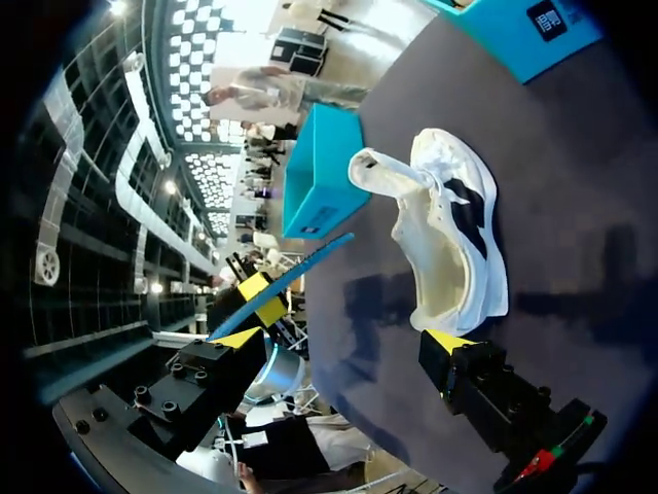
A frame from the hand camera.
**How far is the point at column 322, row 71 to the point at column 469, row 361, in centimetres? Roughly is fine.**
588 cm.

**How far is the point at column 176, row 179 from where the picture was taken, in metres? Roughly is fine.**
5.40 m.

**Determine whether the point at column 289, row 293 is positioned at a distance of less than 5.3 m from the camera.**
Yep.

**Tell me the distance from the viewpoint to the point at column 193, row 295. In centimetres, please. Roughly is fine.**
600 cm.

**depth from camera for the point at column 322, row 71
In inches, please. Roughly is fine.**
152 in.

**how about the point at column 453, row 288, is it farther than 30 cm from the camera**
Nope.

